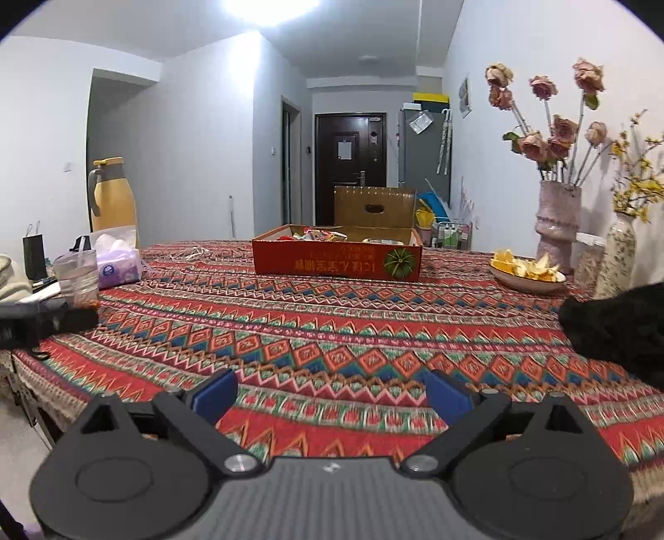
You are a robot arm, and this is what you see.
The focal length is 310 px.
| lens-to-yellow jug @ (111, 195) distance | 61.3 centimeters |
| camera proximity the tissue pack @ (118, 261) vs the surface at (316, 193) | the tissue pack @ (118, 261) |
| closer to camera (the red cardboard box @ (335, 261) vs the surface at (388, 178)) | the red cardboard box @ (335, 261) |
| closer: the surface at (313, 422) or the surface at (226, 94) | the surface at (313, 422) |
| spatial distance the red cardboard box @ (335, 261) to the surface at (313, 422) | 37.3 centimeters |
| 3D dist the yellow jug @ (111, 195) to the surface at (316, 193) | 448.9 centimeters |
| nearer to lens (the surface at (500, 186) / the surface at (147, 156)) | the surface at (500, 186) |
| the surface at (544, 138) z distance from camera | 81.9 centimeters |
